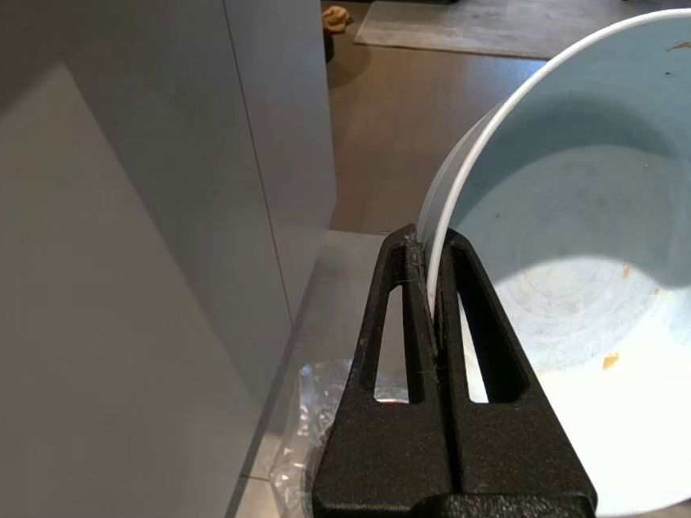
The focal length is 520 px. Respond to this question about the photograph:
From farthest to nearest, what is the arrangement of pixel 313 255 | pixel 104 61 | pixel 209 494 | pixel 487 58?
pixel 487 58 > pixel 313 255 > pixel 209 494 > pixel 104 61

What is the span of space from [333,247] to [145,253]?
2.435 ft

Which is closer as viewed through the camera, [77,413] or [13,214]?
[13,214]

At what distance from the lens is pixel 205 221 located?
1.798ft

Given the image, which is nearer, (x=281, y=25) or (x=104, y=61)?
(x=104, y=61)

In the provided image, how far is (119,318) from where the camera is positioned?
426 millimetres

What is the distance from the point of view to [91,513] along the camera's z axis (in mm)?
419

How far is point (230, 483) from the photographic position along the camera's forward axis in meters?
0.725

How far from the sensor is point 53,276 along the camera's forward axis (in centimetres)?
35.0

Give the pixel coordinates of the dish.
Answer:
(668, 240)

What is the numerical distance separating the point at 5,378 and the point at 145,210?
167mm

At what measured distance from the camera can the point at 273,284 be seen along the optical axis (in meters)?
0.787

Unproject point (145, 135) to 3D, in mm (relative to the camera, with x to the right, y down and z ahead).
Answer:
(-159, -98, 429)

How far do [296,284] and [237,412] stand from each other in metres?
0.261

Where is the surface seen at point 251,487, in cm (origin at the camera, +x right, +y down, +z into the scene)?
(-15.1, 36.9, 83.8)

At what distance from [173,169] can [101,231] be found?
0.355 ft

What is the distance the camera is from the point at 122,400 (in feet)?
1.452

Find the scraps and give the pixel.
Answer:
(609,361)

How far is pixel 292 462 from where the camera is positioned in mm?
558
